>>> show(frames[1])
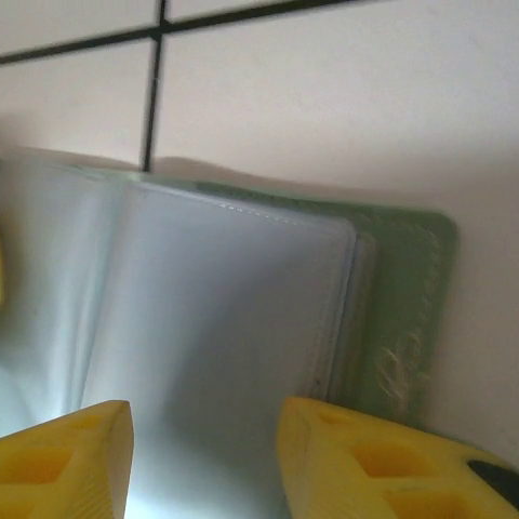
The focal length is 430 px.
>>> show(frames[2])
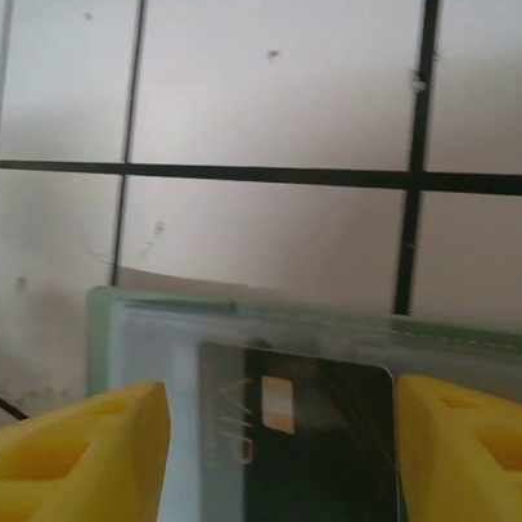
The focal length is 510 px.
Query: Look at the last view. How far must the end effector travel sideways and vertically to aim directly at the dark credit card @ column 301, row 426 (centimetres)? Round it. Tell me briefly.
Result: 1 centimeter right and 2 centimeters down, then it's aligned.
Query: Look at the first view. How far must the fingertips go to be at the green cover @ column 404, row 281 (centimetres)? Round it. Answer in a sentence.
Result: It's 5 centimeters.
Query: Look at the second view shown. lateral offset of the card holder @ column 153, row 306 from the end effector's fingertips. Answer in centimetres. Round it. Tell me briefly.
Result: Just about 3 centimeters left.
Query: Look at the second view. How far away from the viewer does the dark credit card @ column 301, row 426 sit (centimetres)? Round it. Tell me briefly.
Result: Depth: 11 centimeters.
